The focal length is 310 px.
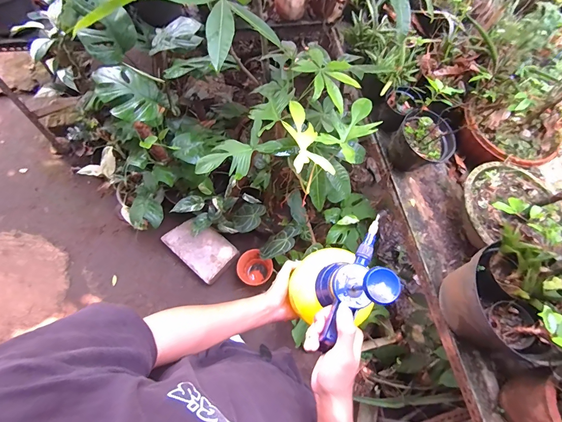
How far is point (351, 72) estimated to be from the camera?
2.815ft

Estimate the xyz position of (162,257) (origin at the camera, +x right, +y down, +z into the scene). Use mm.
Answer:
(-571, 223, 1481)

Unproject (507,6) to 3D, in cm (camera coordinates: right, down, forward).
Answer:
(75.5, -67.9, 102.7)

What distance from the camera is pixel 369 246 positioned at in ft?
1.31

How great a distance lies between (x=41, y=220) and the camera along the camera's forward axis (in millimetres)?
1530

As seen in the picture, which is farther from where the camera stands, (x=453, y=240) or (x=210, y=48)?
(x=453, y=240)

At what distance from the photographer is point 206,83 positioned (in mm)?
1637

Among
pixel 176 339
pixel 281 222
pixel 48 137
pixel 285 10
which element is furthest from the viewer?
pixel 48 137

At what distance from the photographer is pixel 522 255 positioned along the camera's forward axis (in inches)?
26.58

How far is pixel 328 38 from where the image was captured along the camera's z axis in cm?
133.4

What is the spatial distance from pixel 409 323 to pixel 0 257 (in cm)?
187.5

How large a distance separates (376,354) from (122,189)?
4.492 ft

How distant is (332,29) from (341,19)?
0.06 metres

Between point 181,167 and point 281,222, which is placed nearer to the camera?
point 181,167

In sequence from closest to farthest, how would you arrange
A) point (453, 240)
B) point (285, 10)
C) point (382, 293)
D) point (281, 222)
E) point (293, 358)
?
point (382, 293)
point (293, 358)
point (453, 240)
point (285, 10)
point (281, 222)

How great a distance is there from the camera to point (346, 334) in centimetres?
34.4

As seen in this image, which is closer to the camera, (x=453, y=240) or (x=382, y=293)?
(x=382, y=293)

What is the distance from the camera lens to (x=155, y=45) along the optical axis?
1.05 metres

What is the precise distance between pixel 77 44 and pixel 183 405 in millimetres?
1273

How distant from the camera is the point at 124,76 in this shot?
990mm

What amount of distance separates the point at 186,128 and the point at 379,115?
722 millimetres

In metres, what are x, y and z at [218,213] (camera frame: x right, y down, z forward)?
(-0.262, 0.010, 1.302)

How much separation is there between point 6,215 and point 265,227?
1292 millimetres
